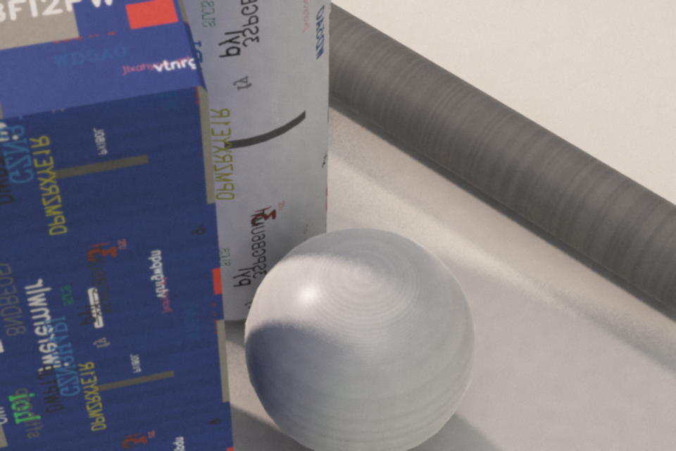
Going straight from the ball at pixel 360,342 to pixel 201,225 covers 0.12 m.
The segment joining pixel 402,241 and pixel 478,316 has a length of 0.06 m.
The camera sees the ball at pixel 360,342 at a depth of 0.33 m.
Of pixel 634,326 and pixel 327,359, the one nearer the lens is pixel 327,359.
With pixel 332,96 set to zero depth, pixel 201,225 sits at -0.22 m.
